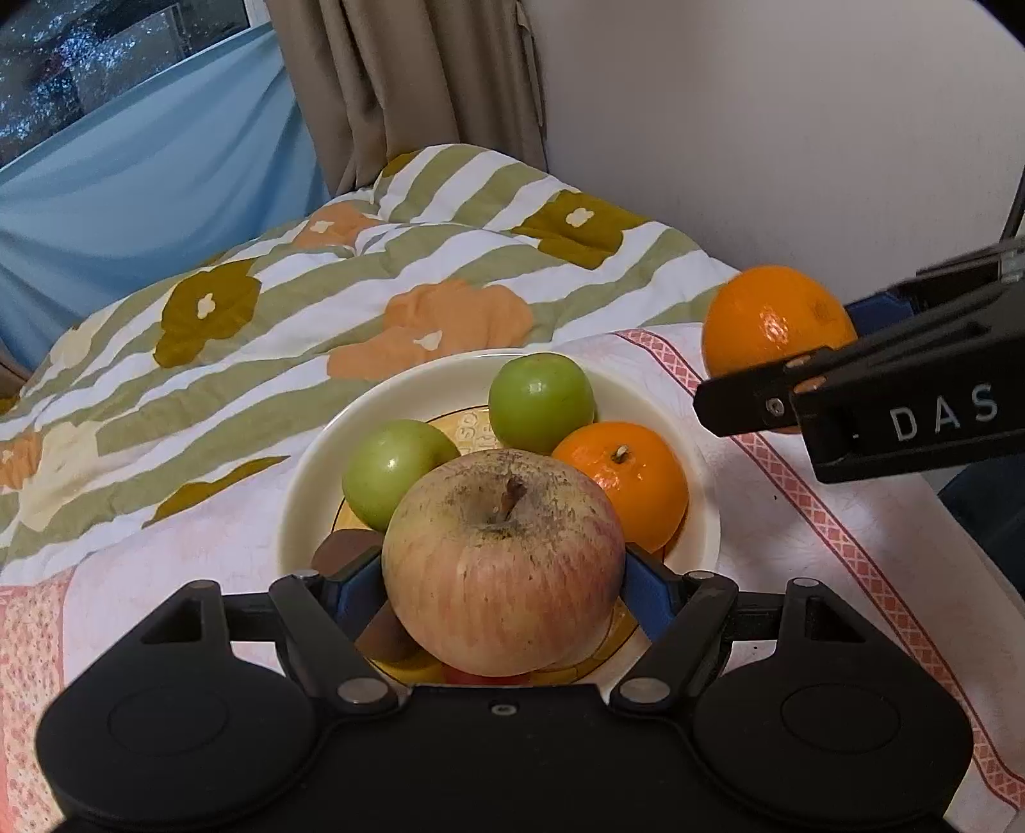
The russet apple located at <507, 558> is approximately 0.065 meters in width.
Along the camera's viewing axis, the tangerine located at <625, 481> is 0.174 meters out.
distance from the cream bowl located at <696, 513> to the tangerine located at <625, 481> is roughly 0.041 meters
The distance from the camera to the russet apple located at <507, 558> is 0.111 meters.
